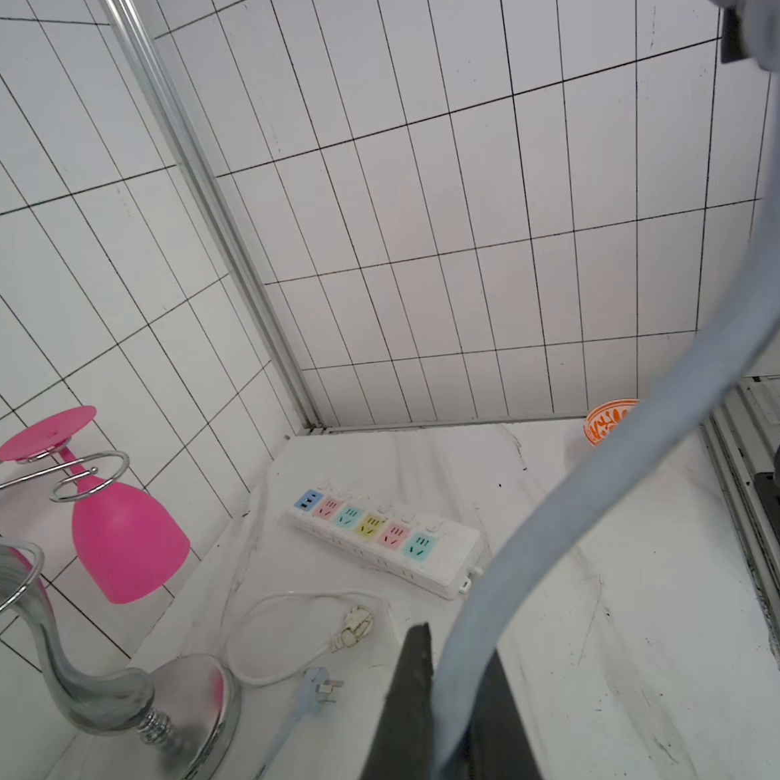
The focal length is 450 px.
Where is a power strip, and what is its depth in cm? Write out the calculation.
Pixel: (428, 549)
Opposite edges: (371, 562), (396, 504)
Apparent size = sqrt((396 - 371)^2 + (562 - 504)^2) = 63 px
Physical size: about 7.5 cm
Depth = focal length * physical size / apparent size = 450 * 7.5 / 63 = 53.6 cm
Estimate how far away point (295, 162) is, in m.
0.635
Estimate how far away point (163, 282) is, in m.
0.616
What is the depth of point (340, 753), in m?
0.408
